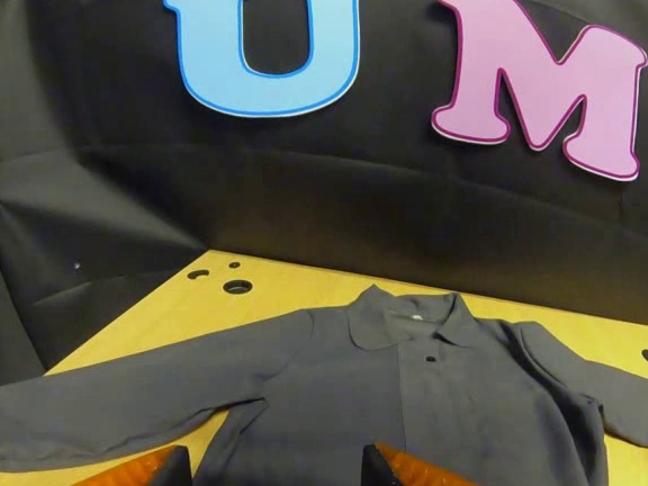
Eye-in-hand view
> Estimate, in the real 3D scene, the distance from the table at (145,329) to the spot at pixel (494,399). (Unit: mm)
Approximately 473 millimetres.
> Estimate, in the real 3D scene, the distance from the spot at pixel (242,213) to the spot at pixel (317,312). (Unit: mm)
Approximately 267 millimetres.
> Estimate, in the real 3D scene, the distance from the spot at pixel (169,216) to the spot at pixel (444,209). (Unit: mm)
Approximately 521 millimetres.
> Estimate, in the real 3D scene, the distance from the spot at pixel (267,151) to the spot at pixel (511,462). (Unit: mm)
Approximately 582 millimetres.
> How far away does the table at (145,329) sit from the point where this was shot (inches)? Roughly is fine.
18 inches, roughly.
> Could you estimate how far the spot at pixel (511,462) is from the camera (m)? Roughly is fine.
The depth is 0.26 metres.
